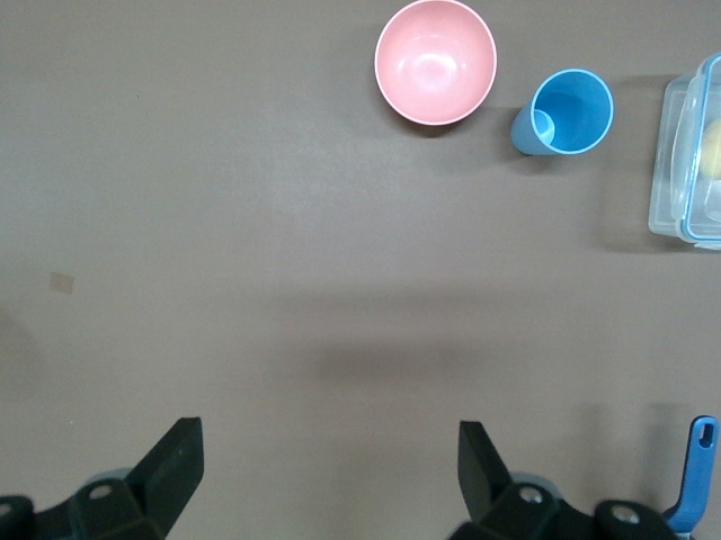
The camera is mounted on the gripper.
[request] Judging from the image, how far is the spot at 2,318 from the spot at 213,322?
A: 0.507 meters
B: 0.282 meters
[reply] B
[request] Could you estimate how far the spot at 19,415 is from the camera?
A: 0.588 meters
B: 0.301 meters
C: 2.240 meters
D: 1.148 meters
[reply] A
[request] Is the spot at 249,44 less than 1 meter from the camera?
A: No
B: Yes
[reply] B
